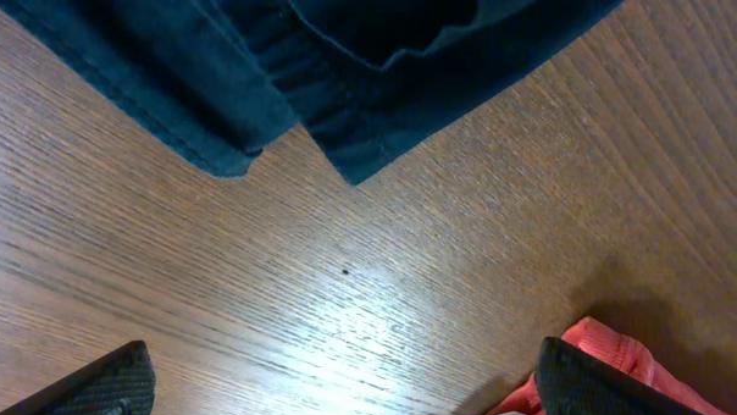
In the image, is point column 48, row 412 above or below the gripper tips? below
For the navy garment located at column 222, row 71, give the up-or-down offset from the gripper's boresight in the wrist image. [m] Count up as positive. +0.063
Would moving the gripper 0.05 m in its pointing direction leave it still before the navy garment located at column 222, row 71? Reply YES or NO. NO
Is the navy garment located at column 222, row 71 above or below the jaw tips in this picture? above
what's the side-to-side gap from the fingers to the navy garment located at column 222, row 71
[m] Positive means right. -0.028
